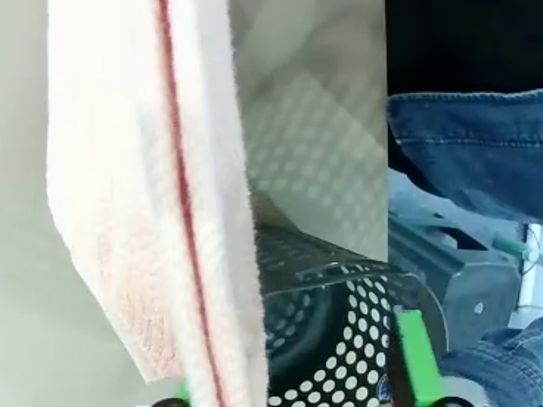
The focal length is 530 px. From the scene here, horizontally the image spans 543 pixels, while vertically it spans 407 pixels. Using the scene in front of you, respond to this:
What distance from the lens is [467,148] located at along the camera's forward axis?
1.543 feet

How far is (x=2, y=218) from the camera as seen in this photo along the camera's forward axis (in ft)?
1.569

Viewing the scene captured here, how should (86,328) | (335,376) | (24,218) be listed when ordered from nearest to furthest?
(24,218) → (86,328) → (335,376)

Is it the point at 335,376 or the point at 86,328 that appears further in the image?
the point at 335,376

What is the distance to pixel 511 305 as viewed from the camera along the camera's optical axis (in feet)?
4.581

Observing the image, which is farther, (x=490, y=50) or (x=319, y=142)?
(x=319, y=142)

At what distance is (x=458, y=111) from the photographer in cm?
46.0

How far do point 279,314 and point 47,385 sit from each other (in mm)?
274

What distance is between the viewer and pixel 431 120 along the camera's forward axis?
49.7 cm

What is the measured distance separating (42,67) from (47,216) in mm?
144

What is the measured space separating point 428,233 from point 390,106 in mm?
1020

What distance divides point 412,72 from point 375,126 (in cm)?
8.0

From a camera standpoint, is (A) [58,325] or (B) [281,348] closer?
(A) [58,325]

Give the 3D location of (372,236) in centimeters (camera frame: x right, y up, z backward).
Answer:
(11.7, -3.9, -61.3)

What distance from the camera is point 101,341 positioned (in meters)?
0.537

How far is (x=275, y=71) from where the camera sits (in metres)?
0.532

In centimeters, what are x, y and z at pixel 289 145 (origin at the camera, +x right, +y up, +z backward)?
(1.9, 6.1, -55.5)

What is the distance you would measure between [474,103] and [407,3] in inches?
5.60

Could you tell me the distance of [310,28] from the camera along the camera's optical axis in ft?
1.748

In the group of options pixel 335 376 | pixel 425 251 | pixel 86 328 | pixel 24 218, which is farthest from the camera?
pixel 425 251

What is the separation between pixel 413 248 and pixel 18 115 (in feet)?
3.859

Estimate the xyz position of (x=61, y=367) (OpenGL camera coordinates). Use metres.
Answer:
(-0.229, -0.177, -0.529)

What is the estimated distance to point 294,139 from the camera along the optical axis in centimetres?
55.5
